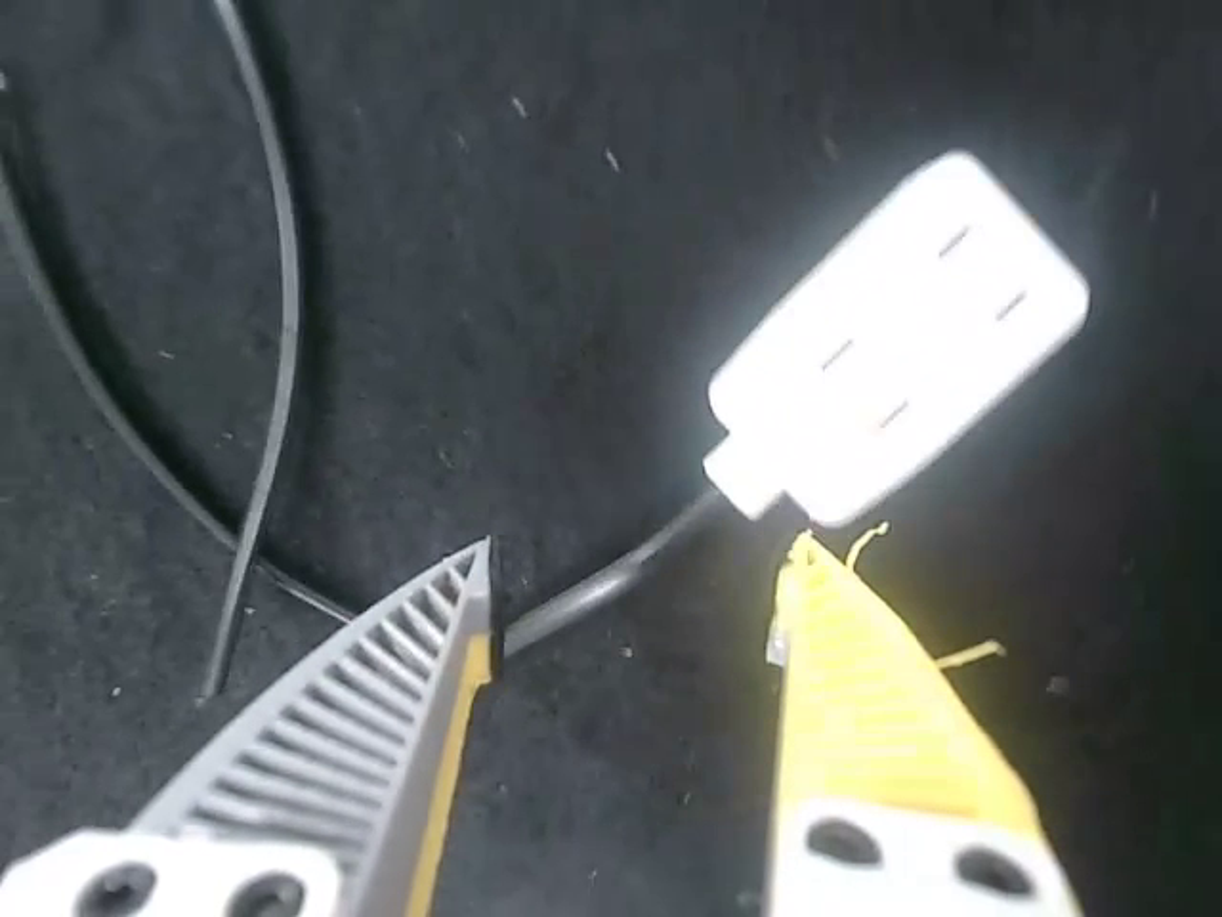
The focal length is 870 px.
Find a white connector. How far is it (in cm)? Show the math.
Location: (944, 300)
Edge pixels: (726, 493), (1030, 220)
Size in the image = sqrt((1030 - 726)^2 + (493 - 220)^2) = 409 px
Actual size: about 5.8 cm
Distance from the camera = focal length * actual size / size in the image = 870 * 5.8 / 409 = 12.3 cm
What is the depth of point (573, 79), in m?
0.143
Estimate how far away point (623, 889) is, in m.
0.161
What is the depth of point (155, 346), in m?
0.153
